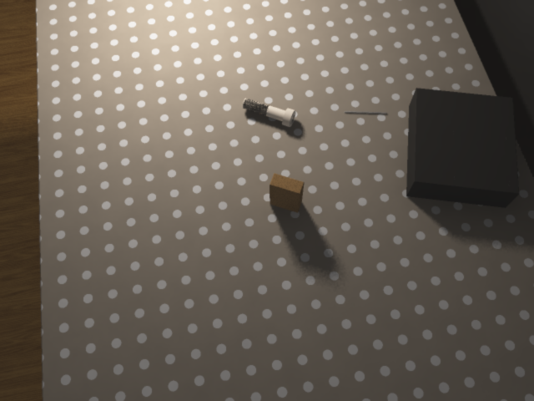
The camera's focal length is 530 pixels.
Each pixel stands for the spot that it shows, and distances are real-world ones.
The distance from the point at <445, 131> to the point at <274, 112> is 30cm.
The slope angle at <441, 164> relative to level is 0 degrees.
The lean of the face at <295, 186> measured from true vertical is 90 degrees.
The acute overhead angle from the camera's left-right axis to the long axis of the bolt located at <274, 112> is 21 degrees.
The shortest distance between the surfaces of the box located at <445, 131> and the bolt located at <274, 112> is 20cm.
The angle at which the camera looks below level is 66 degrees.
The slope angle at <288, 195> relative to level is 90 degrees.
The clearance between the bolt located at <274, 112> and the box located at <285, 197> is 13cm.
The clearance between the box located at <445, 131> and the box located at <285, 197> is 18cm.
